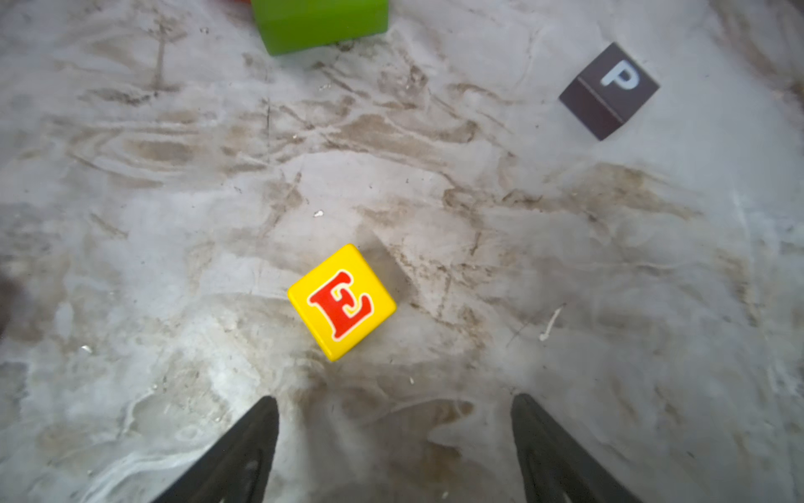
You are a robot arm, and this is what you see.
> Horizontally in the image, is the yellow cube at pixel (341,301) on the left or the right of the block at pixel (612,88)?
left
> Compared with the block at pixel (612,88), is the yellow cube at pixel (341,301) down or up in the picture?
down
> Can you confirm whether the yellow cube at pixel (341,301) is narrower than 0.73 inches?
no
